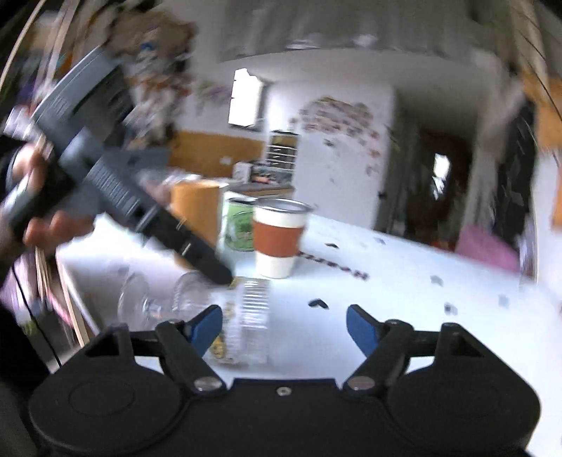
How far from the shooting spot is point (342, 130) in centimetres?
280.2

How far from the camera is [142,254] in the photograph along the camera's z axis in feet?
1.219

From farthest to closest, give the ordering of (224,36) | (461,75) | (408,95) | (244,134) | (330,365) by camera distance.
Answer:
(244,134), (408,95), (224,36), (461,75), (330,365)

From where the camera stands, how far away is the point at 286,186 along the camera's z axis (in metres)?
3.132

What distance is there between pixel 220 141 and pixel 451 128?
340.9 cm

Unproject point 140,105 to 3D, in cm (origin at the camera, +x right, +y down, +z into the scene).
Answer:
(-124.2, -117.1, 174.0)

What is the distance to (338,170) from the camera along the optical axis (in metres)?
2.949

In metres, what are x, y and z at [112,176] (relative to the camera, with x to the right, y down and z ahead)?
(-0.088, -0.034, 0.107)

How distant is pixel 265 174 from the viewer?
121.07 inches

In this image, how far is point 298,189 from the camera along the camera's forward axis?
10.739ft

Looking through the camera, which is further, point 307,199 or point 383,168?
point 307,199

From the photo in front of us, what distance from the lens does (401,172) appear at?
3.692 metres

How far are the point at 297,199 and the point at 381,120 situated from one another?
1.432 metres

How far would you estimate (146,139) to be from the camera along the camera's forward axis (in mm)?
1662

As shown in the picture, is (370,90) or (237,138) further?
(237,138)

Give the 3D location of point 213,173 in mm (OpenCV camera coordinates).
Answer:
(-830, -791, 2804)

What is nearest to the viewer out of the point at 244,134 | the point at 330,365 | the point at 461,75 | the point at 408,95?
the point at 330,365

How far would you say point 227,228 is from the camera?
45.3cm

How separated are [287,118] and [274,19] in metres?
1.395

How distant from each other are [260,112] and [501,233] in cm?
323.5

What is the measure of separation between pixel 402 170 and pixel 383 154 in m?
1.350

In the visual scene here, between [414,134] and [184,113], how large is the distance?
360.4cm

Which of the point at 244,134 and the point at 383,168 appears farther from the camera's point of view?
the point at 244,134
